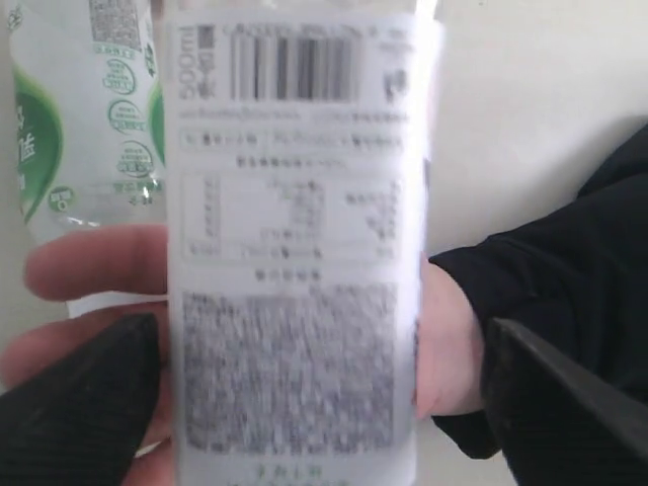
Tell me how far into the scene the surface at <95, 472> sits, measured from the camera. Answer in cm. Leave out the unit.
9.0
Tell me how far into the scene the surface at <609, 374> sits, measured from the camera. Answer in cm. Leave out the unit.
26.2
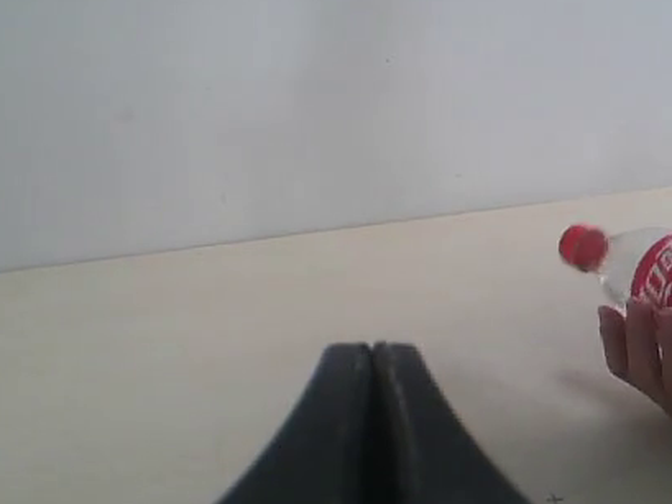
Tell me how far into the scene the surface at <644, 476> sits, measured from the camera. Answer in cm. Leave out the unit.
46.5
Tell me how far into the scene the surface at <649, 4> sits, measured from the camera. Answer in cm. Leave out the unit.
77.0
